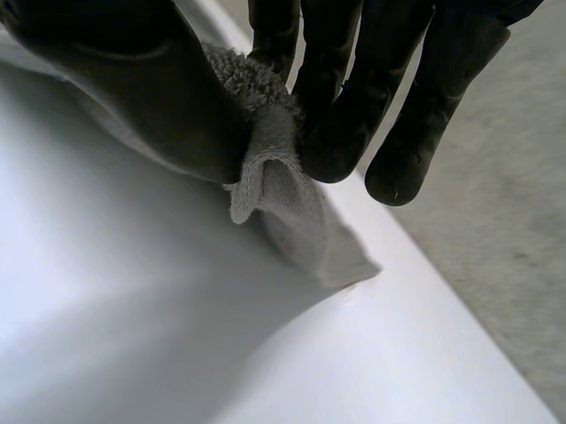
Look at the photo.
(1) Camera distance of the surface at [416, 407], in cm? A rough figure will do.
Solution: Close to 32cm.
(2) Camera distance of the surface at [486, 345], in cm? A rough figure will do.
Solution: Approximately 51cm.
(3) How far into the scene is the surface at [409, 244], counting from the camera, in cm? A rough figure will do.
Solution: It's 56cm away.
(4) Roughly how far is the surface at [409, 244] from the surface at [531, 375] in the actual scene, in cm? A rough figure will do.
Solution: roughly 24cm
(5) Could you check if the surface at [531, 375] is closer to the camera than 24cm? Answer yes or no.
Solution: No.
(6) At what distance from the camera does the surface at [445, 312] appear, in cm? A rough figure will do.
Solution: Roughly 49cm.
